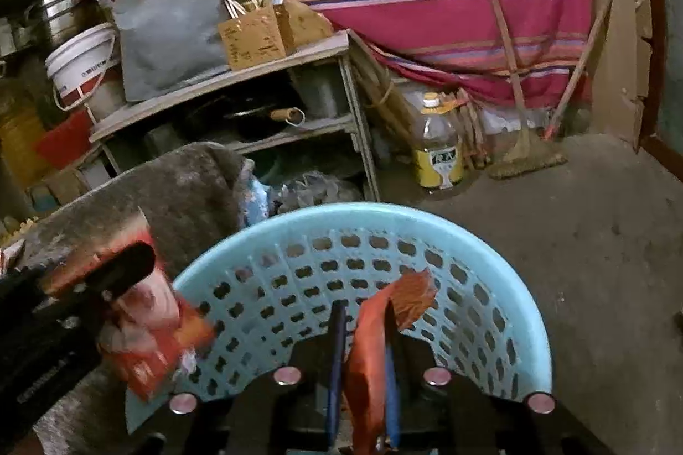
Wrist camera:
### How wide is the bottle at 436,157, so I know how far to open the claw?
Approx. 135 mm.

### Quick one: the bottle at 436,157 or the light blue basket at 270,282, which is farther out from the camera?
The bottle.

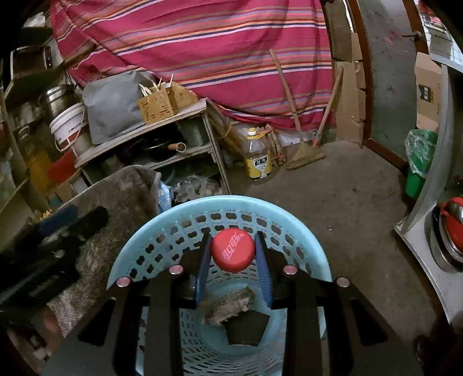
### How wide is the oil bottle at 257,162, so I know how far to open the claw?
Approx. 147 mm.

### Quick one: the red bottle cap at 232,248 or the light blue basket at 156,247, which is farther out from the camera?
The light blue basket.

